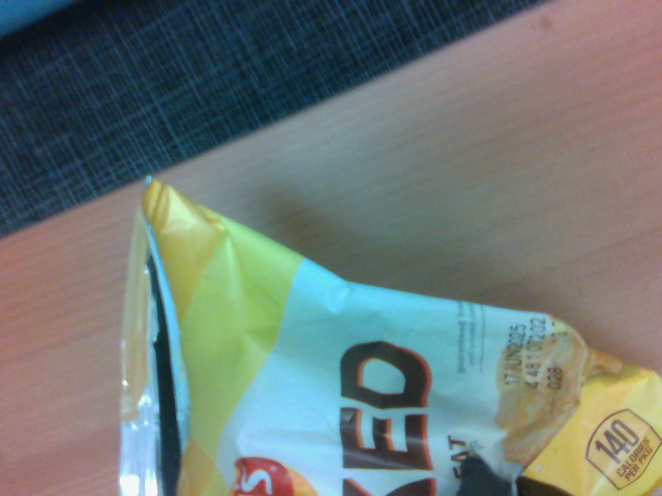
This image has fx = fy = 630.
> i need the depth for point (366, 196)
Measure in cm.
Somewhere near 17.9 cm.
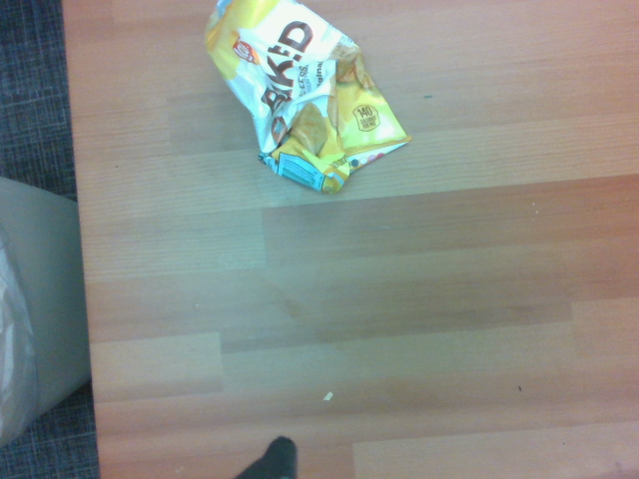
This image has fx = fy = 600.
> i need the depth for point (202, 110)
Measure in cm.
Somewhere near 43.6 cm.
